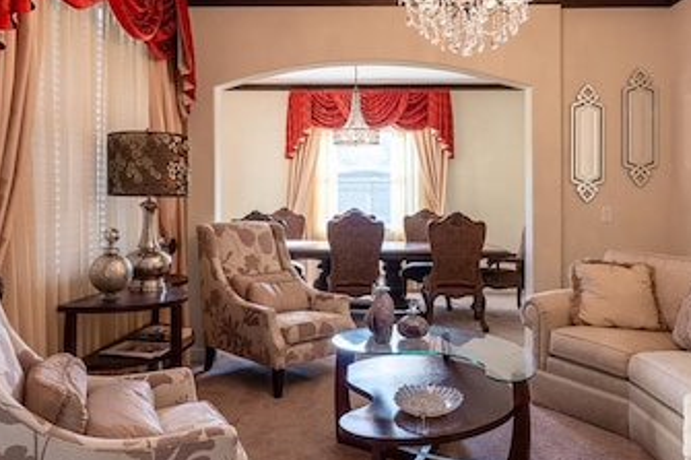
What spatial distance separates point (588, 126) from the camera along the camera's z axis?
4461mm

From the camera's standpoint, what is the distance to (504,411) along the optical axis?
8.19ft

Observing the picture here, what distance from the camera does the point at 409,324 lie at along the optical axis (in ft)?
10.1

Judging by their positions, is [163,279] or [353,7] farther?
[353,7]

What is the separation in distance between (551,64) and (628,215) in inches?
49.0

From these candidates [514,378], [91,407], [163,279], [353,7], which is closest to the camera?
[91,407]

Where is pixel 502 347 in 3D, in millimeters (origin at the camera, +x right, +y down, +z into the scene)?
(761, 559, 3014)

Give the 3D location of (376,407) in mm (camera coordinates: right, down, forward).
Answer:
(131, 711, 2576)

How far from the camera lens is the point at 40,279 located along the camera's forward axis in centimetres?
303

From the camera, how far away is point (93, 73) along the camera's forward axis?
11.5 ft

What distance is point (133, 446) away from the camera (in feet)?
5.74

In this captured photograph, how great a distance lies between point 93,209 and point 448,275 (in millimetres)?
3128

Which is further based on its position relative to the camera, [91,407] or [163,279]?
[163,279]

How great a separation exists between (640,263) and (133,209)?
317 cm

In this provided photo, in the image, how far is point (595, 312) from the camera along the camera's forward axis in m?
3.49

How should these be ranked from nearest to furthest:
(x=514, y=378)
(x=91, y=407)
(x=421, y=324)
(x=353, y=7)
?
(x=91, y=407) < (x=514, y=378) < (x=421, y=324) < (x=353, y=7)

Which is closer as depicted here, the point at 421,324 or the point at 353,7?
the point at 421,324

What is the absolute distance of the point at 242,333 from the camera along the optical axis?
3910 mm

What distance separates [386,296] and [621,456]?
1.31 m

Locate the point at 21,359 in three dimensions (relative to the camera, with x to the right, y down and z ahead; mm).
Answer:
(-1085, 430, 2186)

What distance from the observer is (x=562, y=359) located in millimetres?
3428

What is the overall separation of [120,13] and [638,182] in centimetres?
365

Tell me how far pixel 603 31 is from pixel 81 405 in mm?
4174
